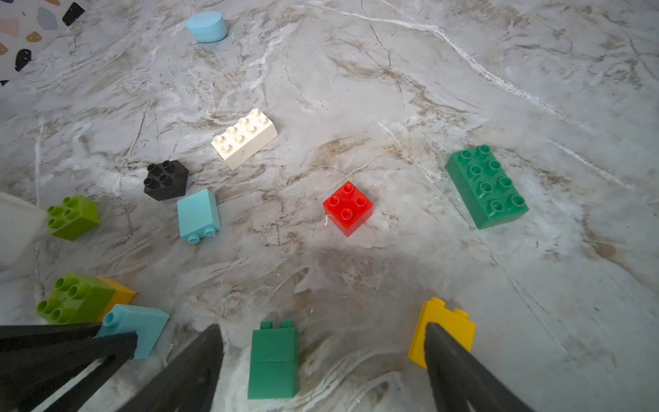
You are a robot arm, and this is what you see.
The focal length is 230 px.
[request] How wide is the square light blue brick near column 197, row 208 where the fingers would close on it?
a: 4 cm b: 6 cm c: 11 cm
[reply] a
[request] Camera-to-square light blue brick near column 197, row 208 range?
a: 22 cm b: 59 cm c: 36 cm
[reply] a
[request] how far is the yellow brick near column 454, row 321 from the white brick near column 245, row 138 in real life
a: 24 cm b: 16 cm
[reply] a
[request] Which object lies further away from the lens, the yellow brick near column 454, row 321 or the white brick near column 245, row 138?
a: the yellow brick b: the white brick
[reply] b
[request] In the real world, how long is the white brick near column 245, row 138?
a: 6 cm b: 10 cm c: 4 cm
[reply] a
